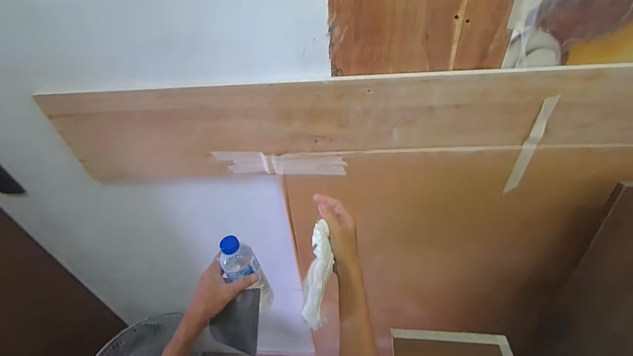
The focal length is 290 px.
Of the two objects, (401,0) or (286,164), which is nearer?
(401,0)

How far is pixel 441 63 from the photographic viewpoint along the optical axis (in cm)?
50.8

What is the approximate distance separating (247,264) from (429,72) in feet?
1.556

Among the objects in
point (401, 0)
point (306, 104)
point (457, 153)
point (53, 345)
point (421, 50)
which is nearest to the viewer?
point (401, 0)

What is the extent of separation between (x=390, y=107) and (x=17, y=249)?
1.503 metres

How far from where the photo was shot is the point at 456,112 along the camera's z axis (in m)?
0.543

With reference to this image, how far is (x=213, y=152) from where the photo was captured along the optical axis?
640mm

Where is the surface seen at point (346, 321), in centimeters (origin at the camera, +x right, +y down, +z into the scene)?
(5.0, 23.8, 47.7)

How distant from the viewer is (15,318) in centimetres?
117.3

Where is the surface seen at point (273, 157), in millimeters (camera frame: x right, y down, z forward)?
(-95, -46, 630)

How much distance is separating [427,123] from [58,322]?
5.768 ft

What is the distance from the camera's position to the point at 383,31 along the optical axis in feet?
1.577

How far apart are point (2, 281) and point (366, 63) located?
156.5cm

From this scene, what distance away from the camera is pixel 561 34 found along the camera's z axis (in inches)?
18.31

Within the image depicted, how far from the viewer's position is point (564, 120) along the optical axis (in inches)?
21.15

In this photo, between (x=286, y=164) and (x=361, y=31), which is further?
(x=286, y=164)

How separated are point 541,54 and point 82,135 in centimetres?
92.4

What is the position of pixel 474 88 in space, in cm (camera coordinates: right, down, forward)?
(27.9, -15.9, 50.9)

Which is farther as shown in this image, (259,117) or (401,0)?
(259,117)

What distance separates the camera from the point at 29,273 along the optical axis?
1190 millimetres

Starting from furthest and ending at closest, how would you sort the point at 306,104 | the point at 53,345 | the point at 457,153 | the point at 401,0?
the point at 53,345, the point at 457,153, the point at 306,104, the point at 401,0

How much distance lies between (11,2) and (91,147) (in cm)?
32.1

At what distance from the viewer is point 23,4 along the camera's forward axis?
0.600m
